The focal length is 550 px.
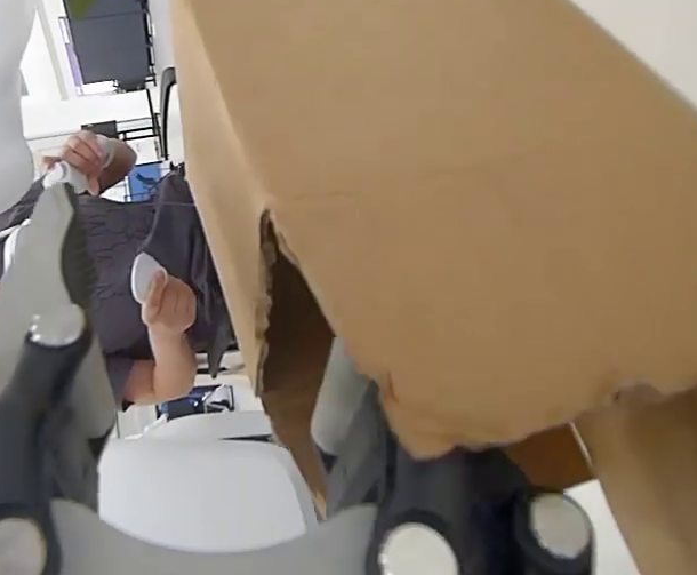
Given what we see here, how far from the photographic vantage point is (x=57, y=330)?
0.078 m

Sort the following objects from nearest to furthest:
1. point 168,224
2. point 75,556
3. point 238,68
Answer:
point 75,556, point 238,68, point 168,224

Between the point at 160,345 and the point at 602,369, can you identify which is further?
the point at 160,345

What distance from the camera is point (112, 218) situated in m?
0.882

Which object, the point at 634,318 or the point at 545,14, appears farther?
the point at 545,14

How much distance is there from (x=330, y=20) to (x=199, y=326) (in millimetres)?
850

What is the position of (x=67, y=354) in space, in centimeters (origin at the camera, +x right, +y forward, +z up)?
(-4.3, 8.0, -1.1)

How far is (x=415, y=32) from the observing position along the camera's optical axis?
0.095 metres

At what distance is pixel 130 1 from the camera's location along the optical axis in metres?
4.852

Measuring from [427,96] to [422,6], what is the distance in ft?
0.082

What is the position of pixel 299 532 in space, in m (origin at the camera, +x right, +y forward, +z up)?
(-0.043, 0.478, -0.197)

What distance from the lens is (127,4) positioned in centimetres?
483.9

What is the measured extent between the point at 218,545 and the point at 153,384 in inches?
20.65

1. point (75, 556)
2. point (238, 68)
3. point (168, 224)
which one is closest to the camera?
point (75, 556)

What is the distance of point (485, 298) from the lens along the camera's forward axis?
0.240 feet

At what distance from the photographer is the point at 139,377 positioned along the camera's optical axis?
2.967 ft

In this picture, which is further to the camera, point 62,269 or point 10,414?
point 62,269

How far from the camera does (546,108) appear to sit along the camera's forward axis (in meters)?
0.091

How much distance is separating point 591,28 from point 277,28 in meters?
0.060

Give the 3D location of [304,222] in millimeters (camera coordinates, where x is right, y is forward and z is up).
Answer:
(-6, 73, 9)

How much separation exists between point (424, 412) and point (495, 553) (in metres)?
0.024

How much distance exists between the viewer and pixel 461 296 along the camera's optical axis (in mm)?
73

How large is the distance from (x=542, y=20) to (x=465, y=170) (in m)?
0.044
